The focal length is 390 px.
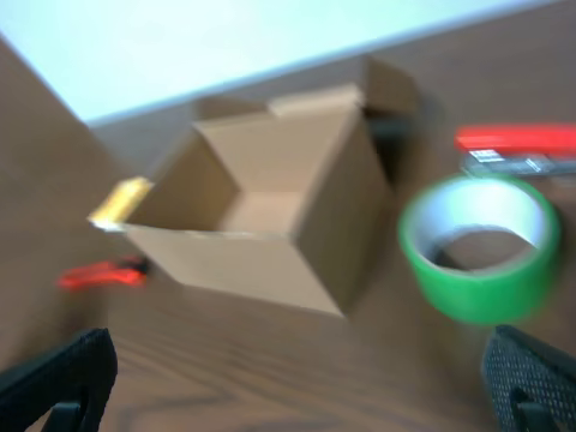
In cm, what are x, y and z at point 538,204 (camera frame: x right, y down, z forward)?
(15.5, -0.7, 23.6)

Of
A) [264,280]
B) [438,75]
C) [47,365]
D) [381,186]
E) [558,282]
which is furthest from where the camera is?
[438,75]

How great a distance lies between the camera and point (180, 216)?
38.8cm

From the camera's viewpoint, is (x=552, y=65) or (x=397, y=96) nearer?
(x=397, y=96)

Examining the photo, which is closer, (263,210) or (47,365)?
(47,365)

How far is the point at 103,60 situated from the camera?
817mm

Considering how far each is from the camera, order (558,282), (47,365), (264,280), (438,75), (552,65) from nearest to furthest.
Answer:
(47,365) < (558,282) < (264,280) < (552,65) < (438,75)

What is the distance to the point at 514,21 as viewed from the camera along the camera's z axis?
468 millimetres

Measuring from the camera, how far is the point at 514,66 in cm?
40.8

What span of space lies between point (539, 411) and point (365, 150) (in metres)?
0.256

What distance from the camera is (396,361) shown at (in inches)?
10.05

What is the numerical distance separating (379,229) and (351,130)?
0.318ft

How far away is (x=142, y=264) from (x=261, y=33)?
0.430 meters

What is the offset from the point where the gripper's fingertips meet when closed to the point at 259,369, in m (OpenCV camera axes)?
(-0.023, 0.082, 0.203)

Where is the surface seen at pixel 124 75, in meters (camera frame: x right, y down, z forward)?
(-0.348, -0.300, 0.829)

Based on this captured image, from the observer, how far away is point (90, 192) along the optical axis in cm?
68.4

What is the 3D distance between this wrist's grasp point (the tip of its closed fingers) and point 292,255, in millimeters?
154

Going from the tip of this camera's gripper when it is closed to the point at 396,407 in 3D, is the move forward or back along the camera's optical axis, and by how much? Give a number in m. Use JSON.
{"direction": "forward", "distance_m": 0.142}

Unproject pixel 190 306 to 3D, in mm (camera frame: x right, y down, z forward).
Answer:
(-94, 87, 378)

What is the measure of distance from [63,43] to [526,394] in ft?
3.264

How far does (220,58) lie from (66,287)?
0.463m

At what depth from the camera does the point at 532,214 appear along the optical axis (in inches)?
9.79

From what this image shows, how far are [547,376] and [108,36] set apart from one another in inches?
34.98

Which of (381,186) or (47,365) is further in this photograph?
(381,186)

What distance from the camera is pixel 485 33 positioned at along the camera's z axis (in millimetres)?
478

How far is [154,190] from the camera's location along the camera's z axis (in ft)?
1.184

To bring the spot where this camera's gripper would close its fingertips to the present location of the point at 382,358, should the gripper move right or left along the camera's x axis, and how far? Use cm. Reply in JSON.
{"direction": "right", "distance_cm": 6.2}
